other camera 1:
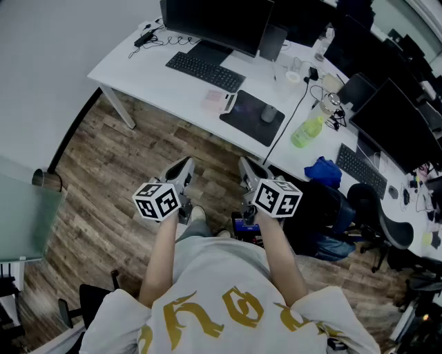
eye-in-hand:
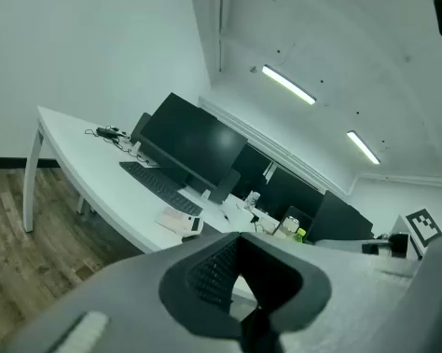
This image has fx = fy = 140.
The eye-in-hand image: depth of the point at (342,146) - 9 feet
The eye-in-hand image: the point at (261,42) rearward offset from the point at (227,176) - 4 feet
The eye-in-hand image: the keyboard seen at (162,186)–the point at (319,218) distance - 3 feet
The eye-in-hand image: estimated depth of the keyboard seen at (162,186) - 2 feet
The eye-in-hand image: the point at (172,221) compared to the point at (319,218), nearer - The point at (172,221)
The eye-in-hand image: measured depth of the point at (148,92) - 5 feet
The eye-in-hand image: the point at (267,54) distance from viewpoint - 7 feet
